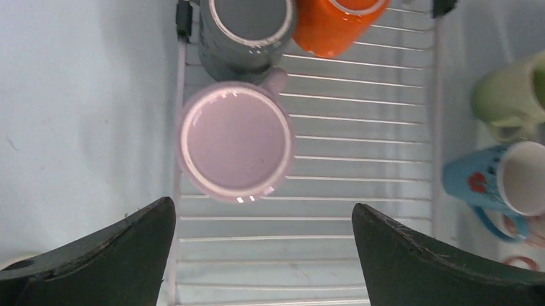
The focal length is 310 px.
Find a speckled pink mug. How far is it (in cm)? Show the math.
Position in the image: (235, 131)
Edge pixels: (228, 81), (242, 202)
Size in the image = sqrt((242 - 228)^2 + (202 - 81)^2) = 122 px
Physical size ≈ 10.2 cm
Depth = focal length * physical size / size in the image = 310 * 10.2 / 122 = 25.9 cm
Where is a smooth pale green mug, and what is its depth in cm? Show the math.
Position in the image: (521, 95)
Edge pixels: (513, 63), (539, 124)
Size in the image = sqrt((539 - 513)^2 + (124 - 63)^2) = 66 px
Physical size ≈ 8.3 cm
Depth = focal length * physical size / size in the image = 310 * 8.3 / 66 = 39.0 cm
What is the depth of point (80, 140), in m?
0.355
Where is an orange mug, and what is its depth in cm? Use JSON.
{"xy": [334, 21], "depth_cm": 28.8}
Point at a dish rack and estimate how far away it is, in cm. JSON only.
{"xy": [267, 287], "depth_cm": 38.7}
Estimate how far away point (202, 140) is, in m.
0.253
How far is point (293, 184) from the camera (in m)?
0.398
